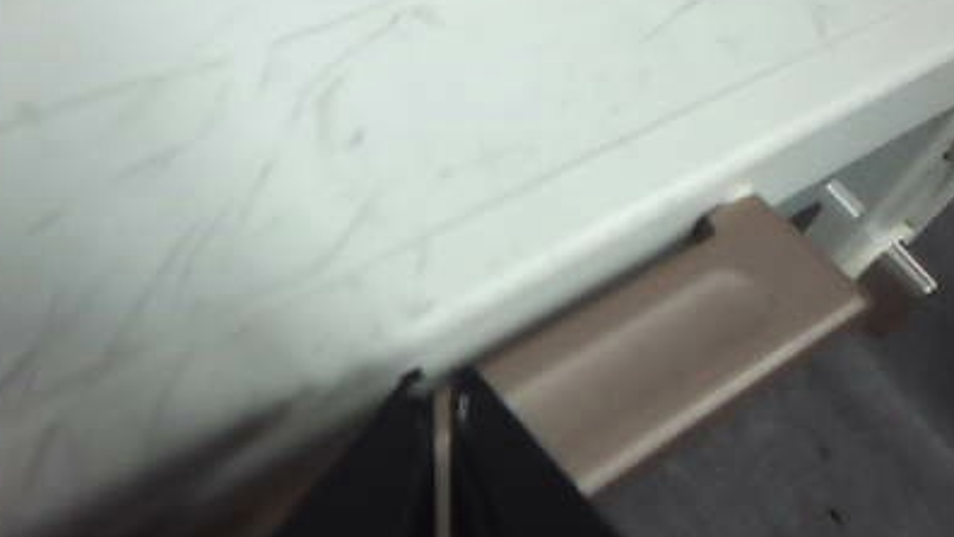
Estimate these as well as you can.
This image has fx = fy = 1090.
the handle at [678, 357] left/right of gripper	right
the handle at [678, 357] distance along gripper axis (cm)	3.1
